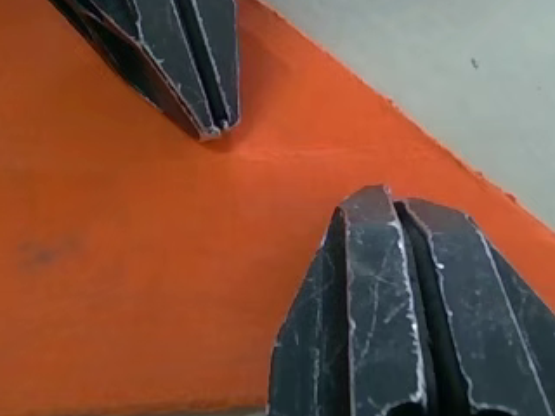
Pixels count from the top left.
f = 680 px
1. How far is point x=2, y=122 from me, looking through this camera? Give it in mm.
Roughly 109 millimeters.
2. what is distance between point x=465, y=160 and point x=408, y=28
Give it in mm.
29 millimeters or so.
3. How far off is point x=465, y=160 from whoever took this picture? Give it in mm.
Point x=465, y=160 sits about 114 millimeters away.
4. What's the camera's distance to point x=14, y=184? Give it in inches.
4.2 inches or so.
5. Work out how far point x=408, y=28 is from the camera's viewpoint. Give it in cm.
Estimated at 12.5 centimeters.
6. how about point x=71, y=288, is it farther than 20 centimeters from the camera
Nope.
